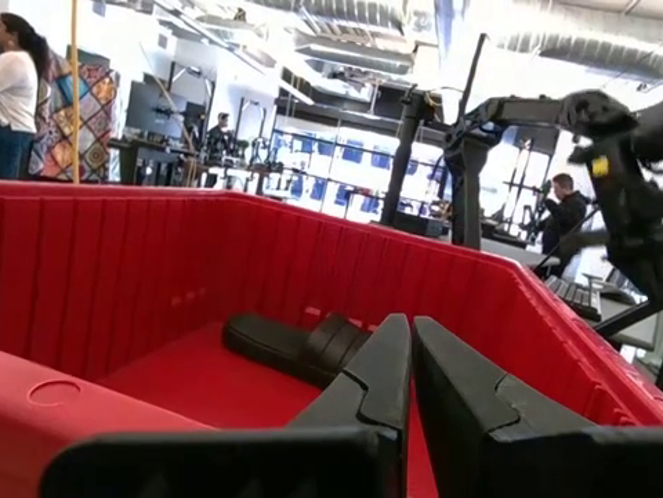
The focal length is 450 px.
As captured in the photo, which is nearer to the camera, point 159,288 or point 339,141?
point 159,288

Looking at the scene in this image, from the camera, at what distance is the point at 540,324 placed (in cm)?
32.9

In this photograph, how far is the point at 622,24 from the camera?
147.60 inches

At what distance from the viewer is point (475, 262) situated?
54.6cm

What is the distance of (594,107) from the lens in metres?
0.535

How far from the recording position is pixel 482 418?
0.198 ft

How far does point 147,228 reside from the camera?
45.5 centimetres

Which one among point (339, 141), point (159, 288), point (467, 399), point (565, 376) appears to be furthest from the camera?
point (339, 141)

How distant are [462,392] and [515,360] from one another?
358 mm

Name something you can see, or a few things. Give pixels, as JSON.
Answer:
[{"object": "placed slide", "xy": [294, 343]}]

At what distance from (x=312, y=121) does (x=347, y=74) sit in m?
0.810

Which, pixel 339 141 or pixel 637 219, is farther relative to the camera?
pixel 339 141

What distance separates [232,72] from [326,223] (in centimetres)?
602.7

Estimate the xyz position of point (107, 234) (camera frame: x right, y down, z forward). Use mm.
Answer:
(-195, -13, 404)

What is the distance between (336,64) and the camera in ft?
19.460

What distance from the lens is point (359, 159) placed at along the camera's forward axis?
18.763 ft

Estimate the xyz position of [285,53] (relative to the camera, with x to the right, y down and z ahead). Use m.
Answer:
(-0.595, -2.567, 5.941)

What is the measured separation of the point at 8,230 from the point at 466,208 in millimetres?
630
